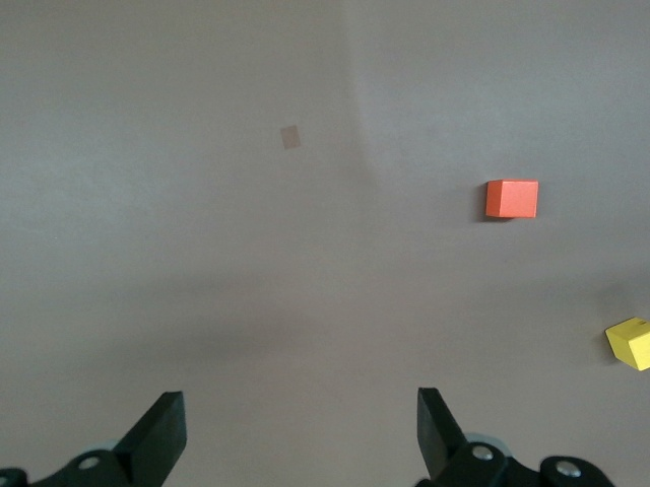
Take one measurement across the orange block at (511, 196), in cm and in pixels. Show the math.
True size ≈ 4.9 cm
Edges: (511, 180), (511, 217)
Apparent size = 217 − 180 = 37 px
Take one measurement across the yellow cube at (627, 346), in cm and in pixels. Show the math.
True size ≈ 6.2 cm
Edges: (627, 320), (627, 363)
Apparent size = 363 − 320 = 43 px
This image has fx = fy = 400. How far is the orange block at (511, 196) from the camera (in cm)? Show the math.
Distance from the camera = focal length × true size ÷ apparent size = 400 × 4.9 ÷ 37 = 53.0 cm
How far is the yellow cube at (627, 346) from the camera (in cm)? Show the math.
Distance from the camera = focal length × true size ÷ apparent size = 400 × 6.2 ÷ 43 = 57.7 cm
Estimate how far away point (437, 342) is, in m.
0.585
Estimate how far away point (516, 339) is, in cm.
58.4
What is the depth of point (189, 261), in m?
0.569
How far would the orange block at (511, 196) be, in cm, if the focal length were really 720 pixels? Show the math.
Distance from the camera = focal length × true size ÷ apparent size = 720 × 4.9 ÷ 37 = 95.4 cm
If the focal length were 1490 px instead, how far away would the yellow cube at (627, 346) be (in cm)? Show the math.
Distance from the camera = focal length × true size ÷ apparent size = 1490 × 6.2 ÷ 43 = 214.8 cm
